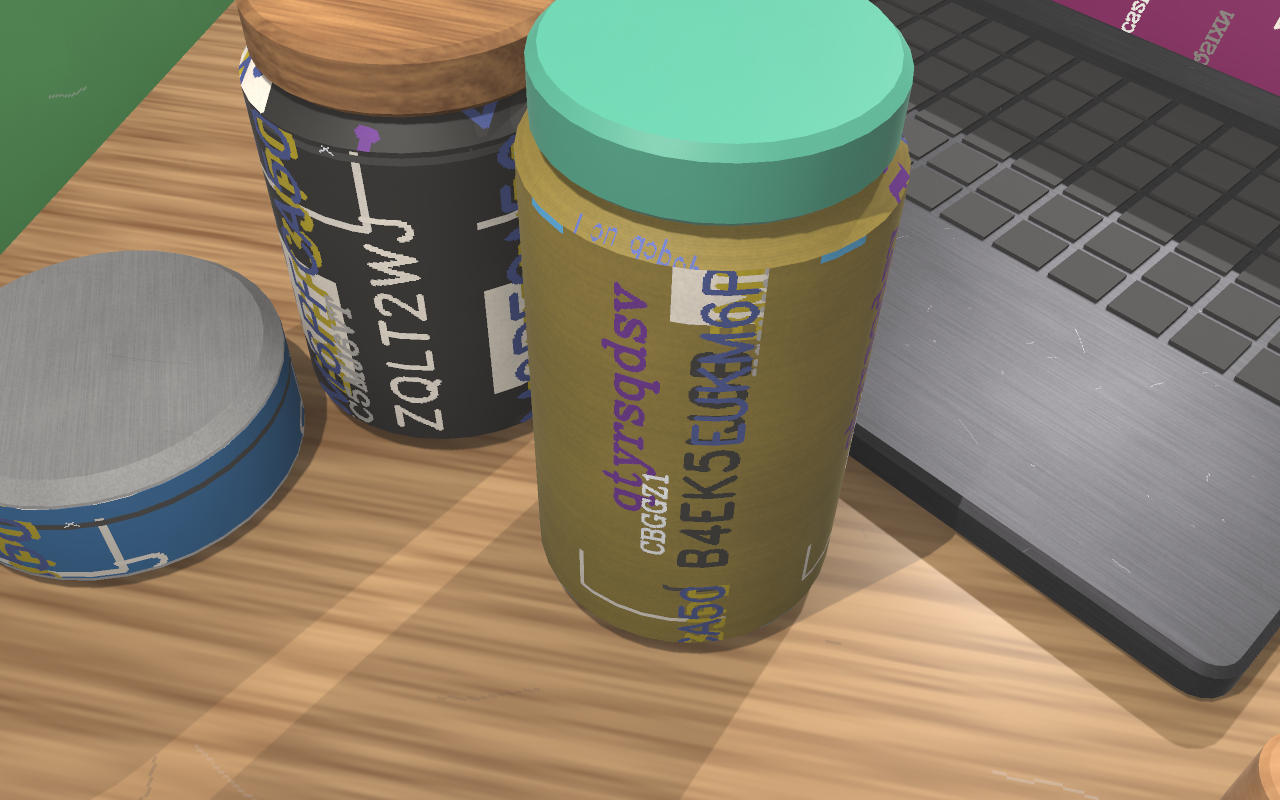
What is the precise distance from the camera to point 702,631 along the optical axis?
255 millimetres

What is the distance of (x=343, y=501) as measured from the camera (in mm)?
292

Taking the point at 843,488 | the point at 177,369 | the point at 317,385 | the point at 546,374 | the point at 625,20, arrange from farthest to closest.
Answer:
the point at 317,385
the point at 843,488
the point at 177,369
the point at 546,374
the point at 625,20

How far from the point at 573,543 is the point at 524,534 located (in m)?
0.038

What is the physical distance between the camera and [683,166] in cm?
17.2

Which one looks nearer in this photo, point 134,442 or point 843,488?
point 134,442

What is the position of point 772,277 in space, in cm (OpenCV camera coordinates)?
(2.1, -1.9, 18.4)

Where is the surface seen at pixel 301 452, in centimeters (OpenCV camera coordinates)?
(-8.7, 1.3, 30.3)

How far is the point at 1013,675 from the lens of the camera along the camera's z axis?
0.261 metres

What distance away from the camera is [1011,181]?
0.368 meters

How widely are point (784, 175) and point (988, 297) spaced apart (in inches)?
6.88

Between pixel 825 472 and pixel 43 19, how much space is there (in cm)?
28.2

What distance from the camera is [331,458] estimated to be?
0.989ft

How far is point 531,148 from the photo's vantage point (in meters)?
0.199

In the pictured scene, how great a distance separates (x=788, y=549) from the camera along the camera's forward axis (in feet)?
0.801

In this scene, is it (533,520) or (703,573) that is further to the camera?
(533,520)

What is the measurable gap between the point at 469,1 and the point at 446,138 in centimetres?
2.9

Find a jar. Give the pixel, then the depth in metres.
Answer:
(703, 292), 0.186 metres
